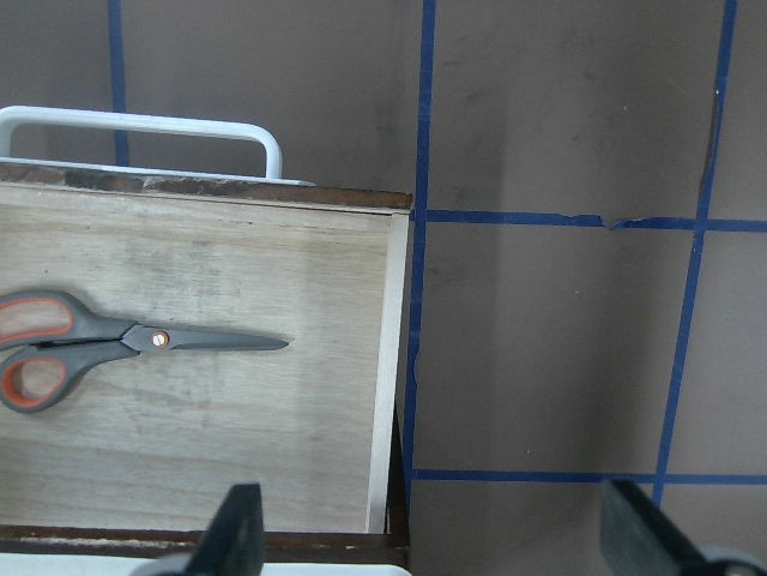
| the scissors vert. offset from the tool axis, wrist cam | Up by 1.0 cm. |
| the scissors left or right of hand | Left. |
| fingers to the scissors forward along the gripper's pointing direction | 18.7 cm. |
